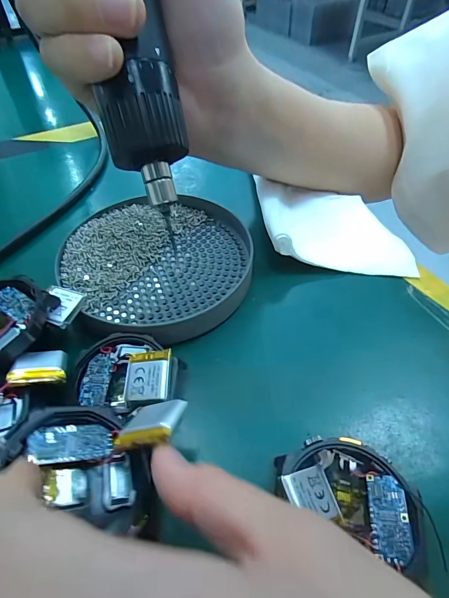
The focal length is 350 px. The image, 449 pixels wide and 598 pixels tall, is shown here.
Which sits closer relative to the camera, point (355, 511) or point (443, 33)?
point (355, 511)

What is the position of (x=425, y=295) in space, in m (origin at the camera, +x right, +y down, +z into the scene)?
(0.115, -0.002, 0.203)

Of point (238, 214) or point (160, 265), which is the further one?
point (238, 214)

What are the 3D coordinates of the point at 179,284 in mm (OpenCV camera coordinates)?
(-27, -8, 202)

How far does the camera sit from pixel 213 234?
232 millimetres

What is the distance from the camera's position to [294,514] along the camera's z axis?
8.4 centimetres

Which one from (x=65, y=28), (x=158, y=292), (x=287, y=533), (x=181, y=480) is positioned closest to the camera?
(x=287, y=533)

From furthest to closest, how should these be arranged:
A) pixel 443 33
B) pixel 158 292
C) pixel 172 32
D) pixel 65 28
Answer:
pixel 443 33 > pixel 158 292 > pixel 172 32 > pixel 65 28

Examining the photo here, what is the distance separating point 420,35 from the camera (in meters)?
0.252

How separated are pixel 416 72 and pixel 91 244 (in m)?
0.250

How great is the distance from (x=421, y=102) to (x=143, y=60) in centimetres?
20.7

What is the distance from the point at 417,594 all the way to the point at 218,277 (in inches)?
6.34

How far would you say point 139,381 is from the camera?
15.2 centimetres

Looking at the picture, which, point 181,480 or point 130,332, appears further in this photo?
point 130,332

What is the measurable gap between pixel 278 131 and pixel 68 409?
173mm

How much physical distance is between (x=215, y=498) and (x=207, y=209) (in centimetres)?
19.1

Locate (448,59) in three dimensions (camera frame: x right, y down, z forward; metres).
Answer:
(0.146, -0.157, 0.238)

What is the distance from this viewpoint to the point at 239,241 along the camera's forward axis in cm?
22.6

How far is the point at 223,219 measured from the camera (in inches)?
9.31

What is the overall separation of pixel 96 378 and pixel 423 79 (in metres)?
0.284

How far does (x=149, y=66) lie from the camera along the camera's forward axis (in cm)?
13.2

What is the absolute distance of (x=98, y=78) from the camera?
0.421 feet

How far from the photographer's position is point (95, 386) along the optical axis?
0.158 m
